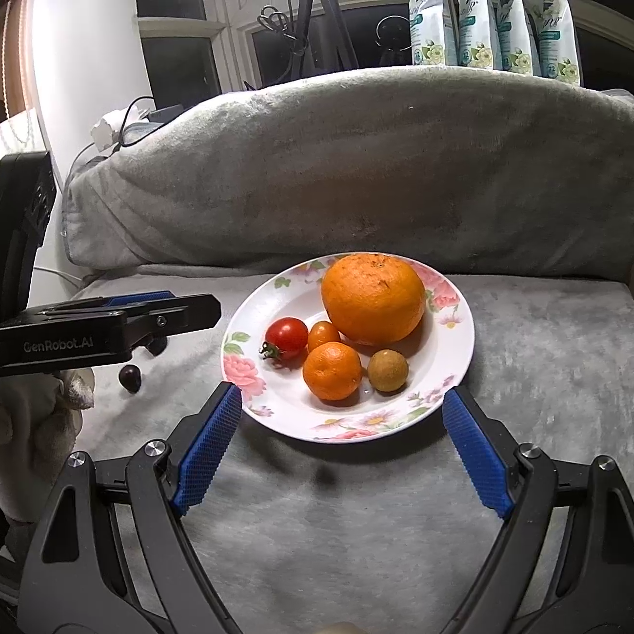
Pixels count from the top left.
The red tomato @ x=287, y=335 wider than 8 cm?
a) No
b) Yes
Answer: a)
Measured from the camera's view, what's the offset of the flowered white plate @ x=439, y=350 from the red tomato @ x=287, y=335 in left/right, up/down and forward/back?
a) right: 10.4 cm, down: 0.9 cm, back: 2.1 cm
b) left: 10.4 cm, down: 0.9 cm, back: 2.1 cm
Answer: a)
